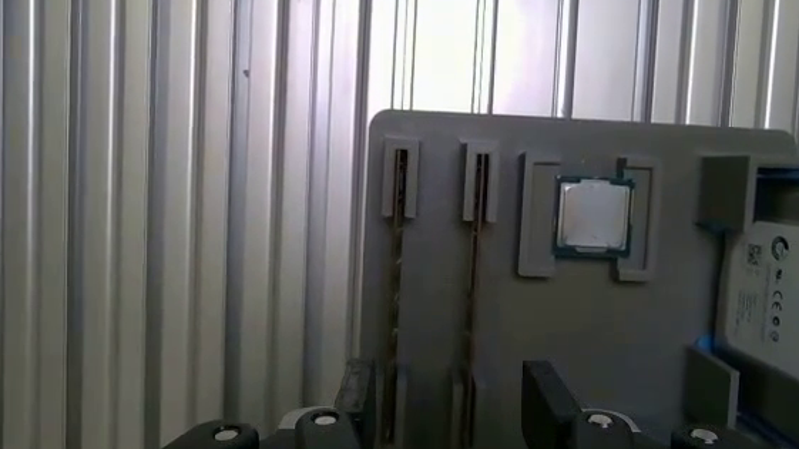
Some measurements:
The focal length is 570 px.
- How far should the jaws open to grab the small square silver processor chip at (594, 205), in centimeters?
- 3.3 centimeters
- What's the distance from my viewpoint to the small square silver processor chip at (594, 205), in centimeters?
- 25.8 centimeters
